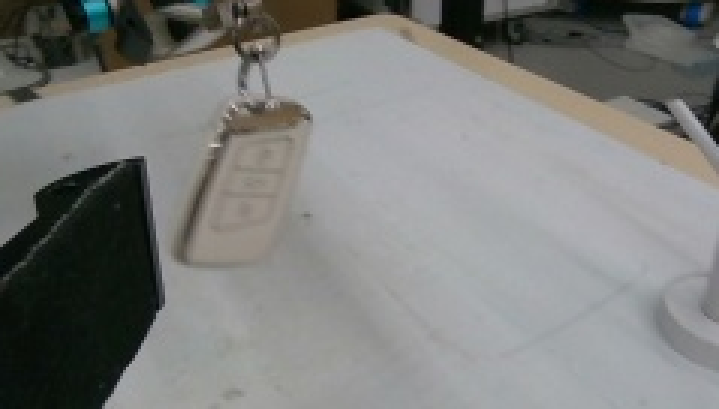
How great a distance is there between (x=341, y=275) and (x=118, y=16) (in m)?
0.18

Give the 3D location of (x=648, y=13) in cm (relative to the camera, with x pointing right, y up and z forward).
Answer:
(124.2, 82.0, 268.6)

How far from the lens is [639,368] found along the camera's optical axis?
309 millimetres

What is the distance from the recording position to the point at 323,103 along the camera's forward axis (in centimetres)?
57.5

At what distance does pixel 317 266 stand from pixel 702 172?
0.31 metres

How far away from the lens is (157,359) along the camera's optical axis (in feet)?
1.09

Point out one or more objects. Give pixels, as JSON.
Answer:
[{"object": "fob", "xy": [245, 181]}]

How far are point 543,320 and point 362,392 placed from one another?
0.334 ft

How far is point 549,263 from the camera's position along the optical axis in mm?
376

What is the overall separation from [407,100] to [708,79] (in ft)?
6.48

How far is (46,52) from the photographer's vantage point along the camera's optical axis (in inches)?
86.32

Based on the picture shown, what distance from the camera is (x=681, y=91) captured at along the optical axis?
6.768ft

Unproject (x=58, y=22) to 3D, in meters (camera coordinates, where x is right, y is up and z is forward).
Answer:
(-1.040, 0.634, 2.281)

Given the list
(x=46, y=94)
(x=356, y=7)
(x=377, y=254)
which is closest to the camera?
(x=377, y=254)

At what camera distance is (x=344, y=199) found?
44.3 cm

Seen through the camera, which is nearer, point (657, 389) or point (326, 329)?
point (657, 389)

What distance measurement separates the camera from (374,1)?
2417 millimetres

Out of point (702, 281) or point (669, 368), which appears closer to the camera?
point (669, 368)
